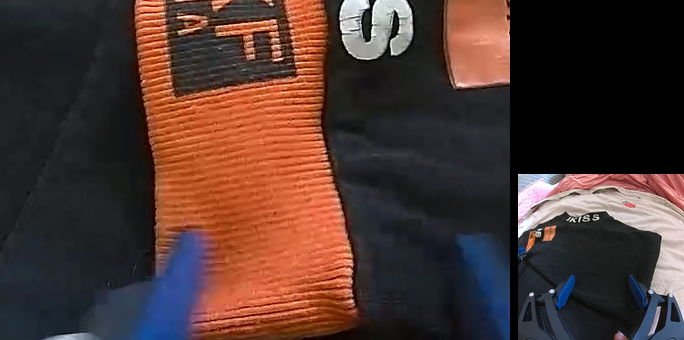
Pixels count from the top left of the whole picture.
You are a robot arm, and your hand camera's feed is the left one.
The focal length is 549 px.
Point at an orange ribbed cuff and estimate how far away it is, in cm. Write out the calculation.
Pixel: (240, 162)
Endpoints: (154, 175), (328, 156)
Size in pixels = √((328 − 154)² + (175 − 156)²) = 175 px
Physical size ≈ 4.1 cm
Depth = focal length × physical size / size in pixels = 549 × 4.1 / 175 = 12.9 cm
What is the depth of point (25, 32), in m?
0.144
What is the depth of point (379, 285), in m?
0.115
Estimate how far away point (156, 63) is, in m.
0.131
